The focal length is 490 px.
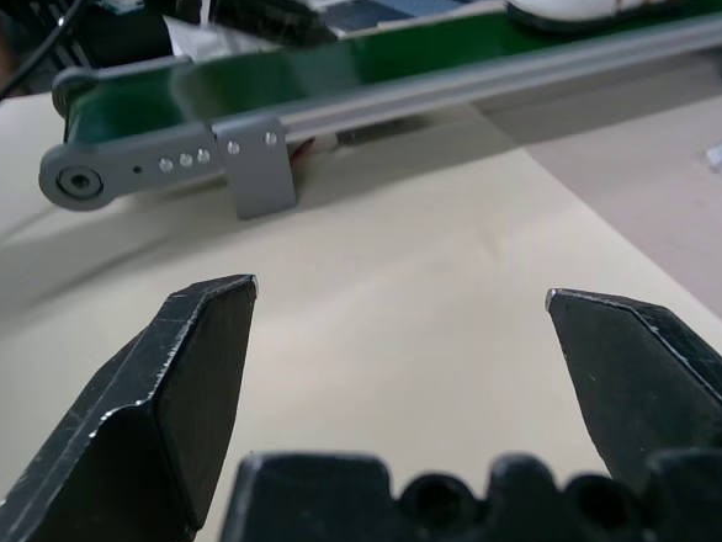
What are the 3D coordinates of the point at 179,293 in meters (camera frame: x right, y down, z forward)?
(-0.029, 0.004, 0.077)

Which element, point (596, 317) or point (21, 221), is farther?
point (21, 221)

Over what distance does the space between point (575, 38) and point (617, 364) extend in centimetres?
35.4

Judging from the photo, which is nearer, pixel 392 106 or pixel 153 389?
pixel 153 389

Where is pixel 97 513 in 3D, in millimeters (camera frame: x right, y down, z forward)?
(-30, 28, 55)

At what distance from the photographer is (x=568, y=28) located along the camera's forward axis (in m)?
0.356

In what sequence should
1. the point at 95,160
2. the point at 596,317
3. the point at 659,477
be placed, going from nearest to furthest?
the point at 659,477 < the point at 596,317 < the point at 95,160

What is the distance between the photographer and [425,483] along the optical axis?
2.03 inches

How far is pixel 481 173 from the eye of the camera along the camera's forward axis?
0.357m

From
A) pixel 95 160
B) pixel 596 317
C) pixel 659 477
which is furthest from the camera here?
pixel 95 160

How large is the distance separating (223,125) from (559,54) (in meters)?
0.239

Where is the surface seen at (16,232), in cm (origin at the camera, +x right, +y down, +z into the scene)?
(-23.8, -2.7, 33.7)

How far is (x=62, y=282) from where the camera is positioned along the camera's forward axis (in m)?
0.302

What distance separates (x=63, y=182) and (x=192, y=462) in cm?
25.0

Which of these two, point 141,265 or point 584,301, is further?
point 141,265

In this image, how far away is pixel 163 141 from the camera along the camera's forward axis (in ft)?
0.882

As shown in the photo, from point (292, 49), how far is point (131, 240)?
0.570ft

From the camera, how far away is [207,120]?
0.933 feet

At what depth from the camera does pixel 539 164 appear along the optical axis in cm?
36.4

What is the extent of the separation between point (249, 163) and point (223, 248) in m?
0.057

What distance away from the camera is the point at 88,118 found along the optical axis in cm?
28.8

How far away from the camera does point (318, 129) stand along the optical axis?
11.74 inches

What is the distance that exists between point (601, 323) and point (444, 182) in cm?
27.7
